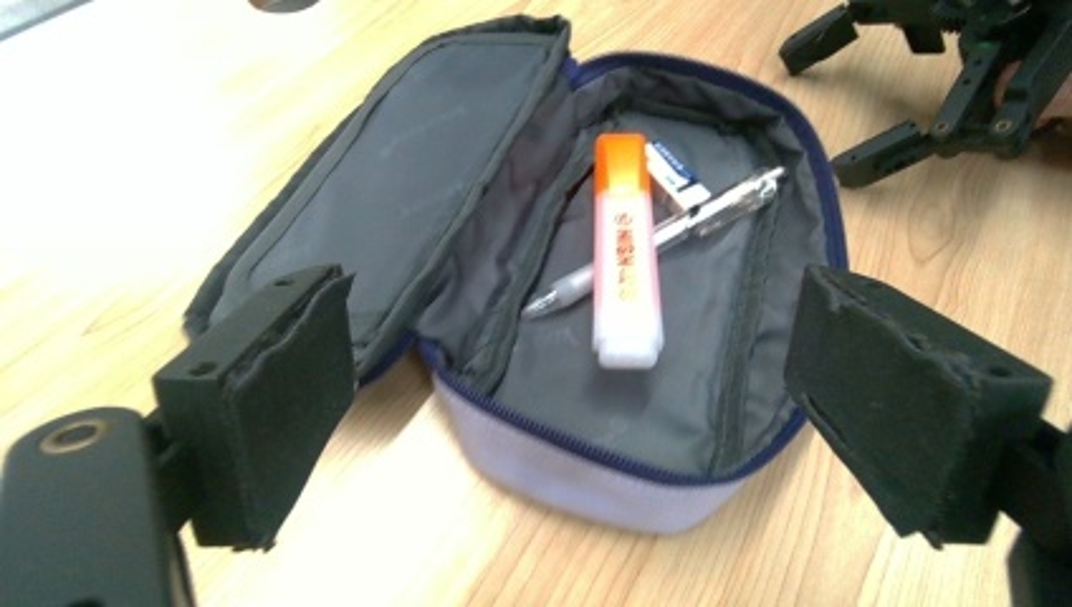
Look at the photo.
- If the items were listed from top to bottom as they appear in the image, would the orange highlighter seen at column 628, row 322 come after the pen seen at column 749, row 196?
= yes
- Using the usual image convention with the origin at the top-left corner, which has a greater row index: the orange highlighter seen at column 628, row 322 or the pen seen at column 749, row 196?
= the orange highlighter
